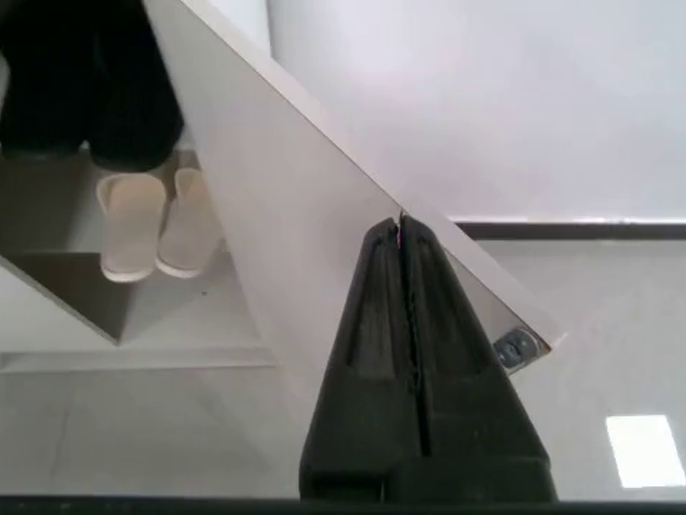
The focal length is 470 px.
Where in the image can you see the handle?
[518, 348]

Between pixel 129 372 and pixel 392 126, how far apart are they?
667mm

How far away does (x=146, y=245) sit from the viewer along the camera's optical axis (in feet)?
2.040

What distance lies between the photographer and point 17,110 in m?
0.426

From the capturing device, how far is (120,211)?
0.640 m

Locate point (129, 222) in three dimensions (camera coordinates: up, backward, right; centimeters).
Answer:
(4.7, -63.6, -28.5)

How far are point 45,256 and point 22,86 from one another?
31.8 cm

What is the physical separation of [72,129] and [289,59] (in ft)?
0.792

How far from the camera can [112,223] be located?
24.99 inches

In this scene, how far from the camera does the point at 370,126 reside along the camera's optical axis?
63.1 cm

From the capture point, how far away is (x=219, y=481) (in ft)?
2.753

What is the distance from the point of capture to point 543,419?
34.54 inches

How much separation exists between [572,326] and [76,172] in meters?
0.941

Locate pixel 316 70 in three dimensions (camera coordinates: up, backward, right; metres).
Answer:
(0.220, -0.550, -0.030)

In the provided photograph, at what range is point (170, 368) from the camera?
87.2 centimetres
